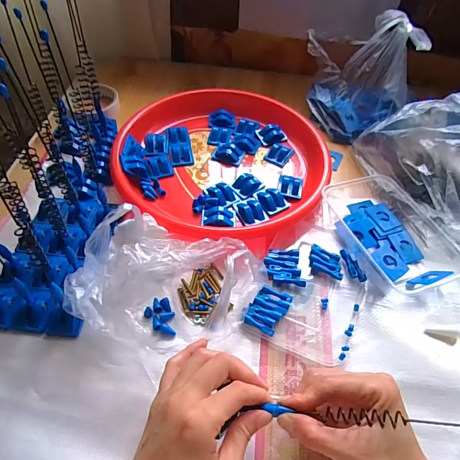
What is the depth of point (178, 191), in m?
0.490
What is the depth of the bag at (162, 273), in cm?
36.9
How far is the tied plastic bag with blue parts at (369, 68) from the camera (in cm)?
54.7
